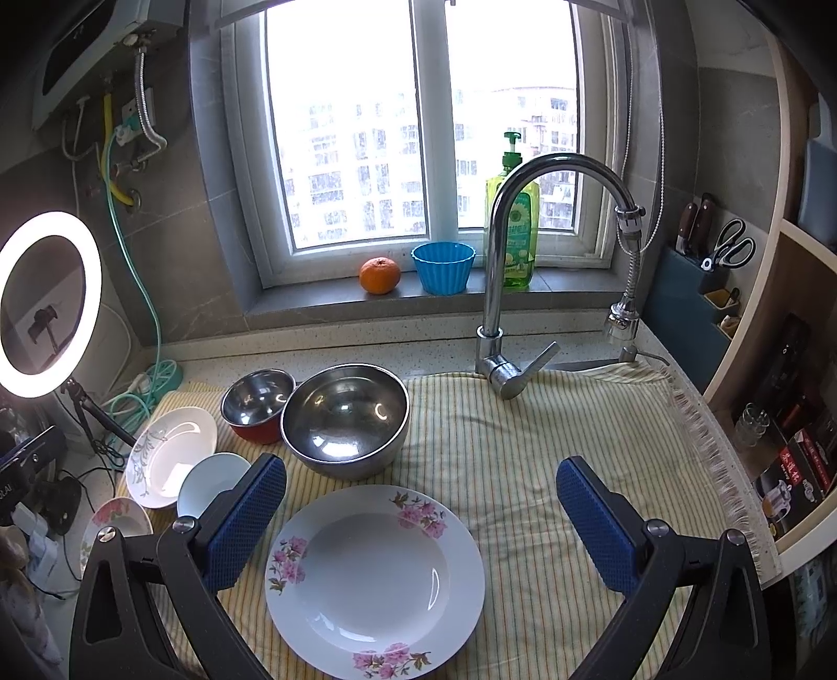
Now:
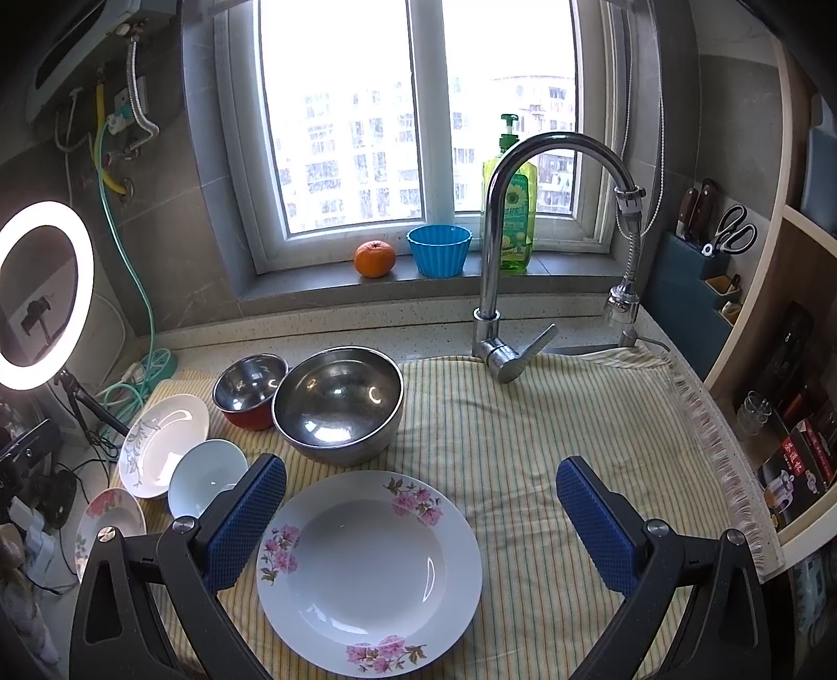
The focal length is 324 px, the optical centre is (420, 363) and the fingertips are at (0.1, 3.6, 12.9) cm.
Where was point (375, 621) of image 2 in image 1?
[380, 628]
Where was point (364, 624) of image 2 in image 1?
[370, 631]
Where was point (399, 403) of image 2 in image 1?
[405, 419]
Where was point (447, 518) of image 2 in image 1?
[451, 531]
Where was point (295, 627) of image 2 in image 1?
[303, 635]
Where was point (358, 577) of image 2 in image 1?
[364, 587]
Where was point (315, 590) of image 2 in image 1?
[323, 598]
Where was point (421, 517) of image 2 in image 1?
[426, 530]
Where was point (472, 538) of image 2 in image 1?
[475, 550]
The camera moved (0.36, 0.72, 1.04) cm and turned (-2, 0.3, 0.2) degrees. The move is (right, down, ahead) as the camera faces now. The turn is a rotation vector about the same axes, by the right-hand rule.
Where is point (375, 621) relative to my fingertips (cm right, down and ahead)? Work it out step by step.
Same point in image 1: (380, 628)
Lens distortion: too large to triangulate
Depth by eye: about 21.1 cm
Right of the camera: about -3.9 cm
Down from the camera: about 22.2 cm
From the fingertips = (right, down, depth) - fingertips = (-3.9, 22.2, 21.1) - (0.1, 3.6, 12.9) = (-4.0, 18.6, 8.2) cm
Would the fingertips close on that exact spot? no
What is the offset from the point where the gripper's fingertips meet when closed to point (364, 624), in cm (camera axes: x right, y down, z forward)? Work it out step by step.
Same point in image 1: (370, 631)
Lens distortion: too large to triangulate
Depth by eye: about 20.9 cm
Right of the camera: about -4.8 cm
Down from the camera: about 22.6 cm
From the fingertips = (right, down, depth) - fingertips = (-4.8, 22.6, 20.9) - (0.1, 3.6, 12.9) = (-4.9, 19.0, 8.0) cm
Would the fingertips close on that exact spot? no
